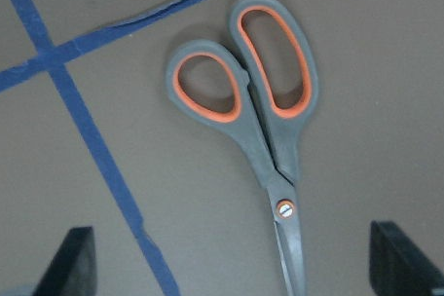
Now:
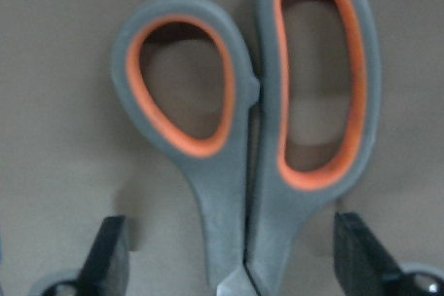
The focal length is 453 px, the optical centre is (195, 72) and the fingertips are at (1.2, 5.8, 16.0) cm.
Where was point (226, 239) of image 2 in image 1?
[261, 159]
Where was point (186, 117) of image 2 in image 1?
[215, 103]
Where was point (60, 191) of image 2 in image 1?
[162, 169]
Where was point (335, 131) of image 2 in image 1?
[297, 80]
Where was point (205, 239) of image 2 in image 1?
[250, 163]
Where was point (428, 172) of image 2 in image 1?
[356, 82]
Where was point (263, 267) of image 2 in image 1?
[286, 166]
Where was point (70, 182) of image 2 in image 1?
[166, 162]
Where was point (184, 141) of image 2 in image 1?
[219, 116]
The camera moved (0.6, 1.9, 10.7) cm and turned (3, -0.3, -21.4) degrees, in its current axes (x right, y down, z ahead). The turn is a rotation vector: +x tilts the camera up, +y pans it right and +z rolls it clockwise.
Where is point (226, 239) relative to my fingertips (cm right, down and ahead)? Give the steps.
Same point in image 1: (261, 159)
Lens distortion: small
Corrected for the turn = (261, 159) rotated by (-3, 0.3, 21.4) degrees = (223, 202)
Disparity in y = 202 - 239 = -37 px
Pixels from centre = 202 - 72 = 130 px
Depth = (focal length * move down - pixels from centre * move ahead) / disparity = (453 * 1.9 - 130 * 10.7) / (-37) = (860.7 - 1391) / (-37) = -530.3 / (-37) = 14.3 cm
Right of the camera = (x - centre x) * depth / focal length = (226 - 195) * 14.3 / 453 = 1.0 cm
Down from the camera = (y - centre y) * depth / focal length = (239 - 72) * 14.3 / 453 = 5.3 cm
From the fingertips = (right, down, depth) - fingertips = (1.0, 5.3, 14.3) - (1.2, 5.8, 16.0) = (-0.2, -0.5, -1.7) cm
Between the fingers? yes
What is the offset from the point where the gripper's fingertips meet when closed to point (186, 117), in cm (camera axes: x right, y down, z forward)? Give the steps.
Same point in image 1: (215, 103)
Lens distortion: small
Corrected for the turn = (215, 103) rotated by (-3, 0.3, 21.4) degrees = (200, 132)
Disparity in y = 132 - 117 = 15 px
Pixels from centre = 132 - 72 = 60 px
Depth = (focal length * move down - pixels from centre * move ahead) / disparity = (453 * 1.9 - 60 * 10.7) / 15 = (860.7 - 642) / 15 = 218.7 / 15 = 14.6 cm
Right of the camera = (x - centre x) * depth / focal length = (186 - 195) * 14.6 / 453 = -0.3 cm
Down from the camera = (y - centre y) * depth / focal length = (117 - 72) * 14.6 / 453 = 1.5 cm
From the fingertips = (right, down, depth) - fingertips = (-0.3, 1.5, 14.6) - (1.2, 5.8, 16.0) = (-1.5, -4.3, -1.4) cm
Between the fingers? no
